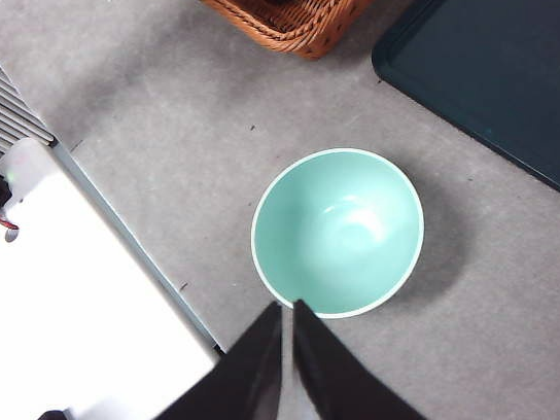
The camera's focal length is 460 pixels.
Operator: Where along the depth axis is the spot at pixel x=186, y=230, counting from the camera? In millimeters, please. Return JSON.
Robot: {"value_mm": 424}
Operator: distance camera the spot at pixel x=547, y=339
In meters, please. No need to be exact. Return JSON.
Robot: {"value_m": 0.30}
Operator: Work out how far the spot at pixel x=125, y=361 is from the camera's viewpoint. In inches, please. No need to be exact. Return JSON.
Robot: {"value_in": 16}
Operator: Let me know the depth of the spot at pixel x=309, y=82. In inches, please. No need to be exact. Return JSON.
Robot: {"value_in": 17}
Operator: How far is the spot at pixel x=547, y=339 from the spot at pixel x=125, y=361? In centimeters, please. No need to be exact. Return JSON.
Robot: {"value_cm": 32}
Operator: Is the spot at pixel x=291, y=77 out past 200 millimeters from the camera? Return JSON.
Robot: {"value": true}
